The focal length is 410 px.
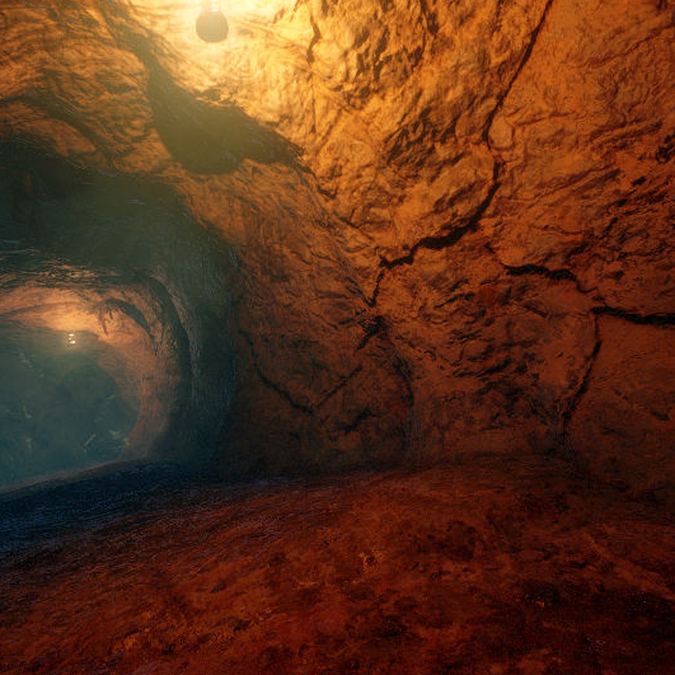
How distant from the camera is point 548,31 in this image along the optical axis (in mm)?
3209

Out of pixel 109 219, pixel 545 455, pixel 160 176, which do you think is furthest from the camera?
pixel 109 219

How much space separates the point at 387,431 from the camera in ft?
16.8

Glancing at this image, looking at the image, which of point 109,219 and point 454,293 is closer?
point 454,293

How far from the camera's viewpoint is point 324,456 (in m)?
5.22

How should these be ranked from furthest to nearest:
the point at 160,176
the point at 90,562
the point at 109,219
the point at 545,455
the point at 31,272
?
the point at 31,272 > the point at 109,219 > the point at 160,176 > the point at 545,455 > the point at 90,562

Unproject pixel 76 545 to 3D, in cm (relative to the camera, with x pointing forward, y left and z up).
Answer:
(346, 235, -188)

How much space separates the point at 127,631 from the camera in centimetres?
191

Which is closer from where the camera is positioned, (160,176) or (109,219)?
(160,176)

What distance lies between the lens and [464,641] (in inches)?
60.2

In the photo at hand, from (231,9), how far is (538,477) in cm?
442

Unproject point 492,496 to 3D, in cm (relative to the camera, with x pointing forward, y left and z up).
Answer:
(265, -98, -102)

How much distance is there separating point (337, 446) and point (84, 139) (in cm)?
515

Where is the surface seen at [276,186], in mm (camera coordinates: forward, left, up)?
(5426, 831, 2008)

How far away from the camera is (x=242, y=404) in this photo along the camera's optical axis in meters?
6.51

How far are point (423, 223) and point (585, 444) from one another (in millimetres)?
2406

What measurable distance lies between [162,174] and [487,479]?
219 inches

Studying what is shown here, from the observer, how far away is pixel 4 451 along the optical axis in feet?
45.1

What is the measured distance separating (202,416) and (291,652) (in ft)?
25.3

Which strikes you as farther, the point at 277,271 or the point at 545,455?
the point at 277,271

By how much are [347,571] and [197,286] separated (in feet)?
25.0

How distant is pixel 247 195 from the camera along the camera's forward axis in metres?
5.86

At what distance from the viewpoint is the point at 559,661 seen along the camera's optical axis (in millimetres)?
1394
